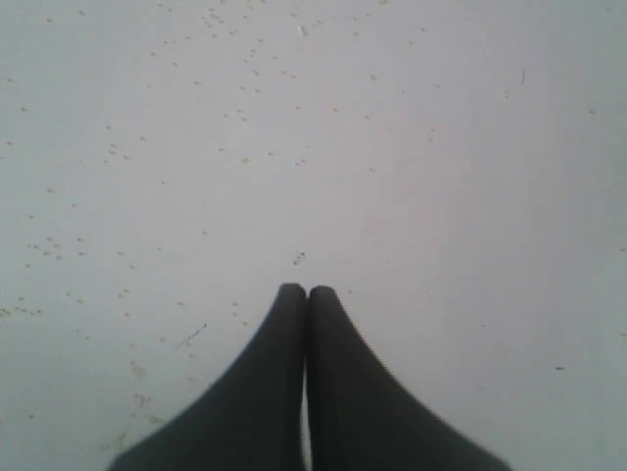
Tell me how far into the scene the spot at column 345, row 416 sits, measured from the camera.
I'd estimate 7.2 centimetres.

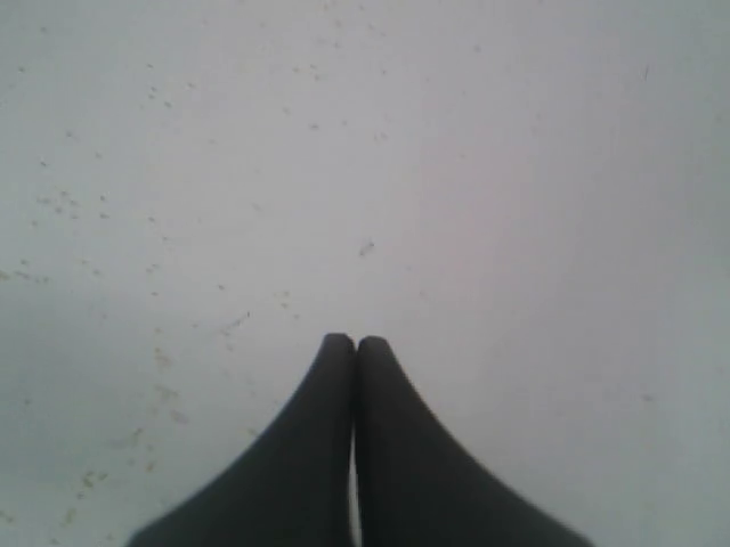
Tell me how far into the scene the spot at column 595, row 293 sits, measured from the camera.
I'd estimate 26.4 centimetres.

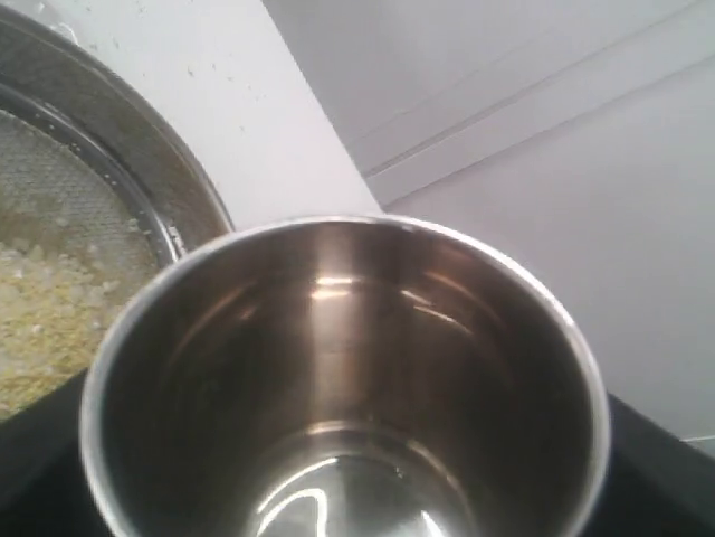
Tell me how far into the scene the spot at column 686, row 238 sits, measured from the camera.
I'd estimate 81.7 centimetres.

